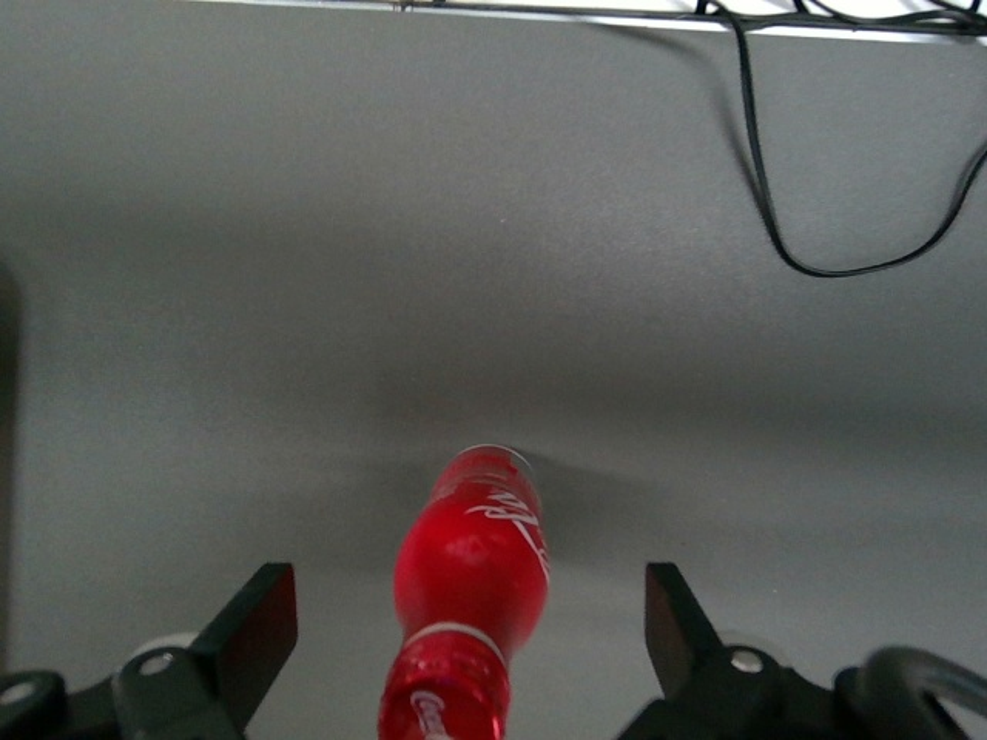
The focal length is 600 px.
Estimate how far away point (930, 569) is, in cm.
30.4
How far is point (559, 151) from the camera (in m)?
0.296
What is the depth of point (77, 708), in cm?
9.7
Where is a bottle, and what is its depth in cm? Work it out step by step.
Location: (471, 574)
Edge pixels: (395, 587), (543, 604)
Size in pixels = sqrt((543 - 395)^2 + (604 - 587)^2) = 149 px
Physical size ≈ 4.4 cm
Distance = focal length * physical size / size in pixels = 600 * 4.4 / 149 = 17.7 cm
